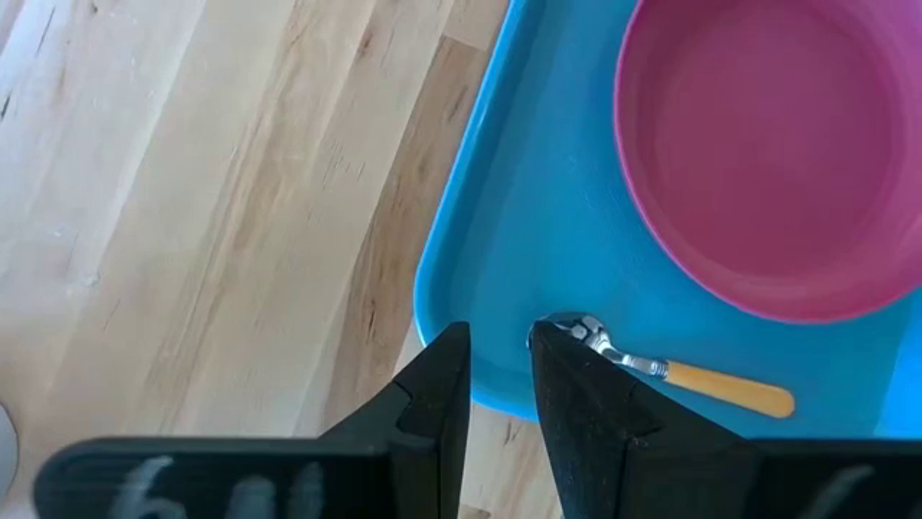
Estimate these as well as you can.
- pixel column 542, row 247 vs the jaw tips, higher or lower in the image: higher
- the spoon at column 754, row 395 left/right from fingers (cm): 18.1 right
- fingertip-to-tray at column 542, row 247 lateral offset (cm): 3.9 right
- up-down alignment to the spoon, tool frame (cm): 13.1 down
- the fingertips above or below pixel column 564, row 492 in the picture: above
